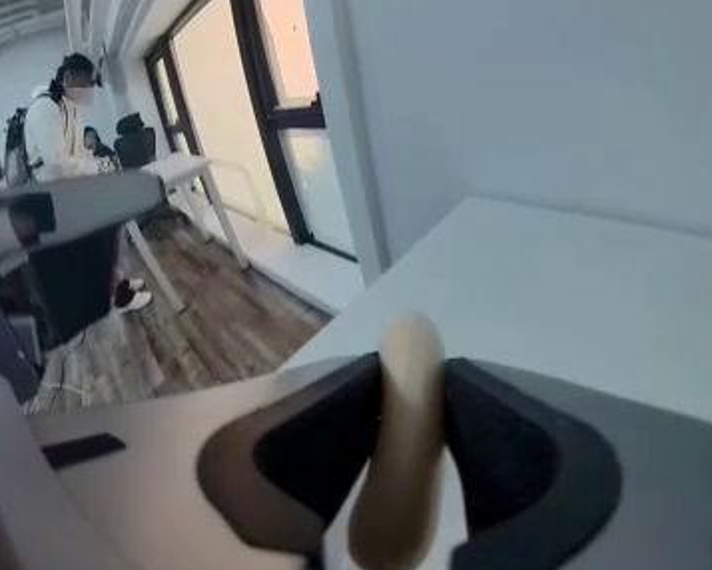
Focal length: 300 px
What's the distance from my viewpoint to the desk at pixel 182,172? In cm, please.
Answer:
153.2 cm
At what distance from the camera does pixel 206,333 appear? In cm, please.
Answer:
166.9 cm
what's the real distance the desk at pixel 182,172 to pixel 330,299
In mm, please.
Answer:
1075 mm
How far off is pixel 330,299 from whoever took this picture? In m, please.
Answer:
1.579 m
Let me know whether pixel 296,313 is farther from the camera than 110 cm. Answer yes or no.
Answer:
yes
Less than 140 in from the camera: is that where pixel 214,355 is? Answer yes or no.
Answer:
yes
